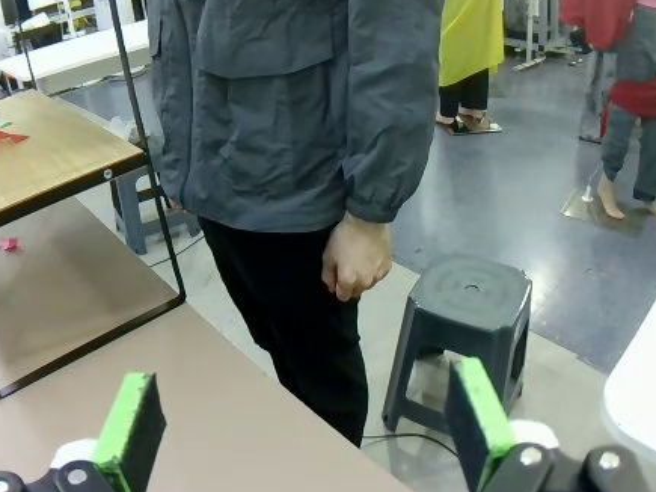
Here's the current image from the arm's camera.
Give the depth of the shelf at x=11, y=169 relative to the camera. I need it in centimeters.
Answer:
The distance from the camera to the shelf at x=11, y=169 is 42.5 centimeters.
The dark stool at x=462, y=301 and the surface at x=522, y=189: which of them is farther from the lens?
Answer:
Between the dark stool at x=462, y=301 and the surface at x=522, y=189, the greater distance from the camera belongs to the surface at x=522, y=189.
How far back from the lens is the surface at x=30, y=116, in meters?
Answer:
The surface at x=30, y=116 has a depth from the camera of 0.560 meters.
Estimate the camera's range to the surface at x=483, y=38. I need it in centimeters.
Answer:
Seen from the camera, the surface at x=483, y=38 lies at a depth of 257.9 centimeters.
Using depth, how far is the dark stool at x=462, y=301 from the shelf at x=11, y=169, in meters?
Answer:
The estimated distance from the shelf at x=11, y=169 to the dark stool at x=462, y=301 is 0.980 meters.
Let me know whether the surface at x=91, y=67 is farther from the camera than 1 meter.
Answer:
yep
